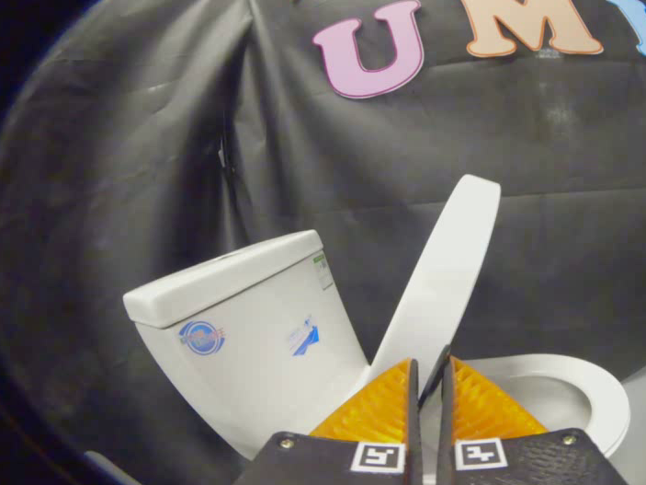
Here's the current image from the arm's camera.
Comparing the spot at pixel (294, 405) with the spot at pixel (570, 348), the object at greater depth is the spot at pixel (570, 348).
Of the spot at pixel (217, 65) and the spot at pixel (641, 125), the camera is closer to the spot at pixel (641, 125).
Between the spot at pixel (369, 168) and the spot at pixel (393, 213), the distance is 5.6 in.
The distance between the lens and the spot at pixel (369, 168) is 28.2 in.
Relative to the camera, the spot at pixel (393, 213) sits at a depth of 27.9 in.
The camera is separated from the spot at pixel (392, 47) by 24.4 in.
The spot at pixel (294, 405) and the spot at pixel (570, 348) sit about 27.1 in from each other.
